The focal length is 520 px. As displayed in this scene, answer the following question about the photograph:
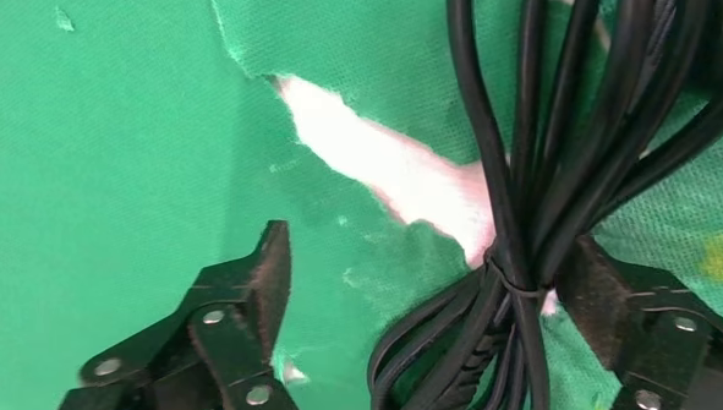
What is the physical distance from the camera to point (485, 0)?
12.7 cm

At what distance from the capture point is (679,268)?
135 mm

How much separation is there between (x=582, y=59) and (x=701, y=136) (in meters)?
0.030

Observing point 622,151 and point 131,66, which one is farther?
point 131,66

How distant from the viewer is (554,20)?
12.2 cm

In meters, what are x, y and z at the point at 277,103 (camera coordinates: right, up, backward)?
(-0.025, 0.031, -0.160)

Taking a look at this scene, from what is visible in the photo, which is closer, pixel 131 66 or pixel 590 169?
pixel 590 169

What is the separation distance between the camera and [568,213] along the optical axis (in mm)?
119

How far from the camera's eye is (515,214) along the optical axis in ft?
0.425

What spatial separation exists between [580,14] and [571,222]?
0.150ft

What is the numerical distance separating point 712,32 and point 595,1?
0.076ft

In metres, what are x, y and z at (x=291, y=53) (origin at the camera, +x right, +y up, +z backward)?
(-0.020, 0.043, -0.151)

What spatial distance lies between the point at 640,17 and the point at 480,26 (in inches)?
1.66

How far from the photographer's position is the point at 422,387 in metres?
0.157

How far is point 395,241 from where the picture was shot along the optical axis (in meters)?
0.164

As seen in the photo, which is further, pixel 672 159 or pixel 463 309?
pixel 463 309

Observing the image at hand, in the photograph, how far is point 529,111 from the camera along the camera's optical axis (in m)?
0.126

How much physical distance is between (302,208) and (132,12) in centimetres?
7.8

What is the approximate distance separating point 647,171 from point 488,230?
0.160 ft

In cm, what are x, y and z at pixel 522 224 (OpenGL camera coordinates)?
(4.1, -0.5, -13.1)

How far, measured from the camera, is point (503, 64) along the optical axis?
0.132 metres
